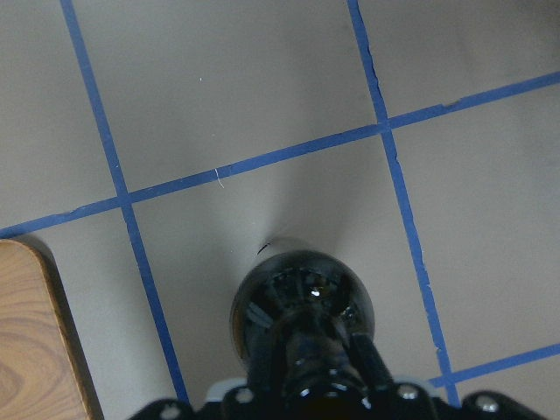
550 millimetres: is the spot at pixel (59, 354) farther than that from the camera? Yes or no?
no
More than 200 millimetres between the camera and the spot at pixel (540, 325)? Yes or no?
yes
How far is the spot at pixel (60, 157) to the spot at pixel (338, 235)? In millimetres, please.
259 millimetres
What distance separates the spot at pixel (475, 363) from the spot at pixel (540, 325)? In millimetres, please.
69 millimetres
